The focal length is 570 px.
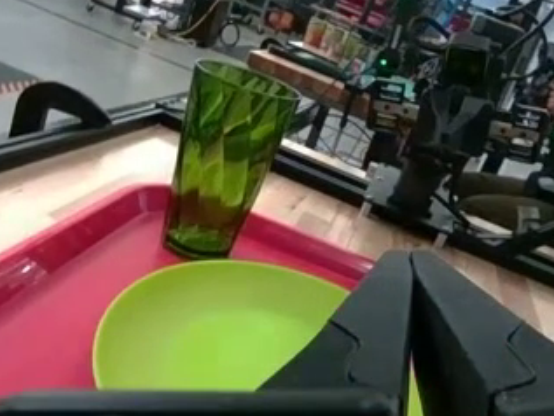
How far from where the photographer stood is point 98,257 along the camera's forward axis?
0.455 m

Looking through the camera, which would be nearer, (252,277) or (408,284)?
(408,284)

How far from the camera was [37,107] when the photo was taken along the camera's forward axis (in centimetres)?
66.5

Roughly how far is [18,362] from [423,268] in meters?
0.308

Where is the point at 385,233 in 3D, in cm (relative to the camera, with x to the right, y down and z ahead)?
(13.9, 3.2, 71.0)

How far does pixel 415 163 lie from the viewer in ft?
2.395

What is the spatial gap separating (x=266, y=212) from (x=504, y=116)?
28.1 centimetres

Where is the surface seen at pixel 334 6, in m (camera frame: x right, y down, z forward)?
(0.577, -1.999, 5.491)

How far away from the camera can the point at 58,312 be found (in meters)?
0.390

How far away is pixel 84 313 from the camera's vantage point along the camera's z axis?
15.58 inches

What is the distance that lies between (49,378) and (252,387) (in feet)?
0.383

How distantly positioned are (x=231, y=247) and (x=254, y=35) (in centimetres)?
554.6

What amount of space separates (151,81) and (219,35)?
172.1 centimetres

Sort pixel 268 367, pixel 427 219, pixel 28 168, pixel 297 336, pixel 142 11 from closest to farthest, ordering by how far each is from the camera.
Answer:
pixel 268 367 < pixel 297 336 < pixel 28 168 < pixel 427 219 < pixel 142 11

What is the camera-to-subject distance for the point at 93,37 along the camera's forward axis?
488.9cm

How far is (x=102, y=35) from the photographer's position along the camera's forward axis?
5.033 metres

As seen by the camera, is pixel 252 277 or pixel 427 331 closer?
pixel 427 331

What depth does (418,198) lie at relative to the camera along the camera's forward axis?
739mm

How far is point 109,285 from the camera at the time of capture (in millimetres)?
431

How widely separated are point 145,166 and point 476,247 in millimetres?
432

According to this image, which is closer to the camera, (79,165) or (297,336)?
(297,336)

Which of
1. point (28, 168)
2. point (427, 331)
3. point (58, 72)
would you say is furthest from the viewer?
point (58, 72)

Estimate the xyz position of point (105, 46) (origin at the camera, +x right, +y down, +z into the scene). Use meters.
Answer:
(-1.352, -1.303, 4.725)
